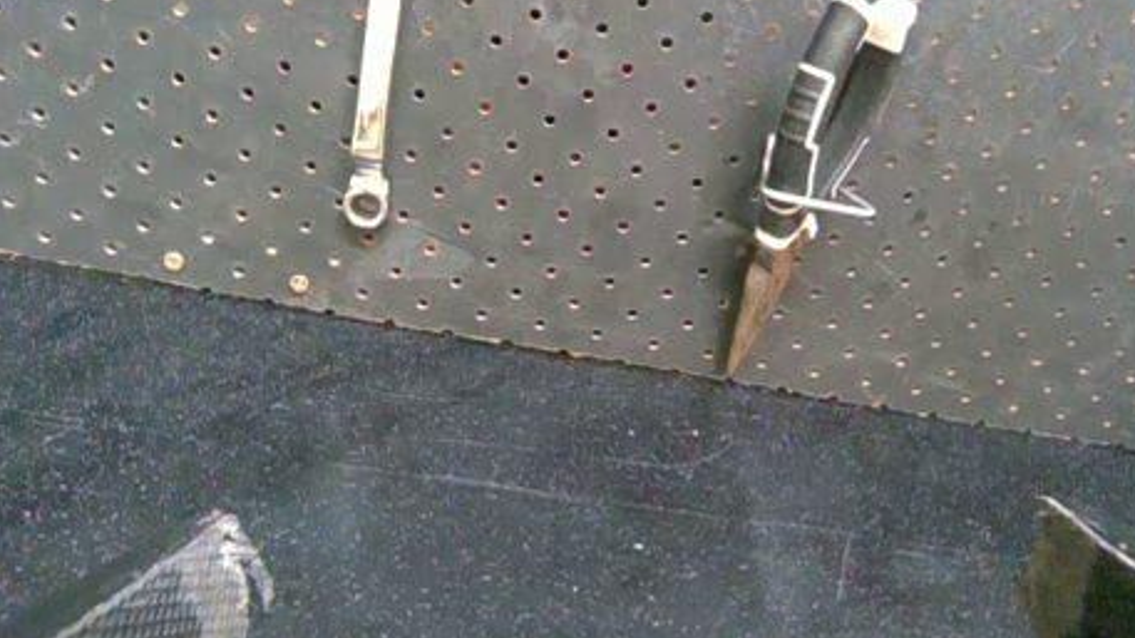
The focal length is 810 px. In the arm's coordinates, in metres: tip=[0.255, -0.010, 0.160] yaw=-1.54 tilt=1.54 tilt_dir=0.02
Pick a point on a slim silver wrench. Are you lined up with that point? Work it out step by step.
Slim silver wrench: pixel (378, 13)
Going straight down, the gripper lands: below the image
Offset right in the image ≈ -0.104 m
Offset up in the image ≈ 0.234 m
Image right, in the arm's axes = (cos(yaw), sin(yaw)) = (cos(-1.54), sin(-1.54)) = (0.031, -1.000)
Image up, in the arm's axes = (-sin(yaw), cos(yaw)) = (1.000, 0.031)
Move = offset right * image right + offset up * image up = -0.104 * (0.031, -1.000) + 0.234 * (1.000, 0.031) = (0.231, 0.111) m
New position = tip + move = (0.255, -0.010) + (0.231, 0.111) = (0.486, 0.101) m
Distance to move = sqrt(0.231^2 + 0.111^2) = 0.256 m
Lined up (within 0.02 m)? 0.256 >= 0.02, so no
